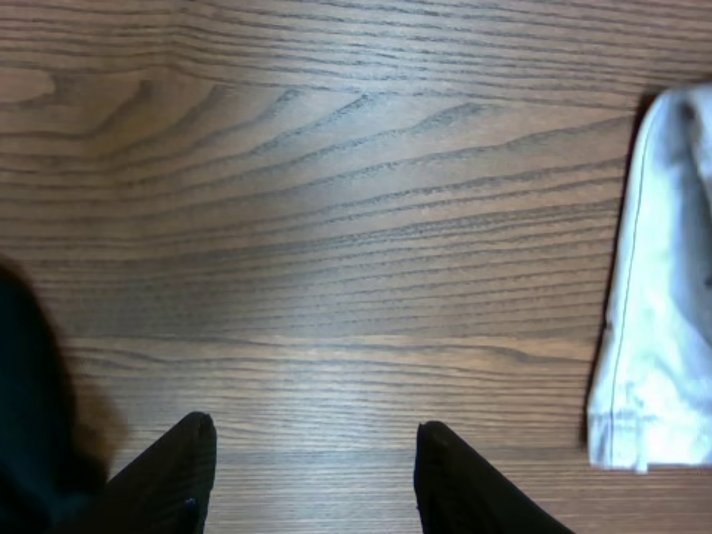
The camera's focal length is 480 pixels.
The camera is separated from pixel (488, 149) by 9 inches.
The range from the camera to pixel (613, 129) is 9 inches.
Seen from the camera, pixel (416, 264) lies at a depth of 10 inches.
The distance from the camera to pixel (269, 508) minus the distance to pixel (463, 25) comes out to 3 inches.
Relative to the camera, pixel (531, 49) sits at a depth of 9 inches.
A straight line from pixel (52, 131) to pixel (463, 25) would be 7 inches long.
The distance between the camera and pixel (52, 131) comes out to 8 inches.
The straight-line distance between pixel (531, 49) and pixel (416, 264) is 4 inches.
